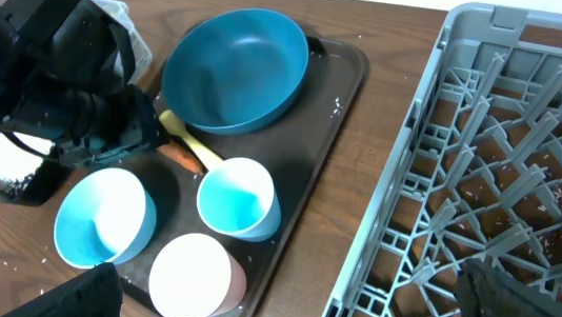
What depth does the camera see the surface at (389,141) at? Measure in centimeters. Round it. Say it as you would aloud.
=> forty-one centimetres
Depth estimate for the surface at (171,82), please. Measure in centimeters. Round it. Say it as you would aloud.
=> forty-seven centimetres
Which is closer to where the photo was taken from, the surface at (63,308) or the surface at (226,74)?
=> the surface at (63,308)
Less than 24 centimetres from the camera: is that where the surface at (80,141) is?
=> nope
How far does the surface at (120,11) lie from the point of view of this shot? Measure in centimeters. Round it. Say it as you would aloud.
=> forty-eight centimetres
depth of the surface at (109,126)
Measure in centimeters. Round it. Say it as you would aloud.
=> thirty-four centimetres
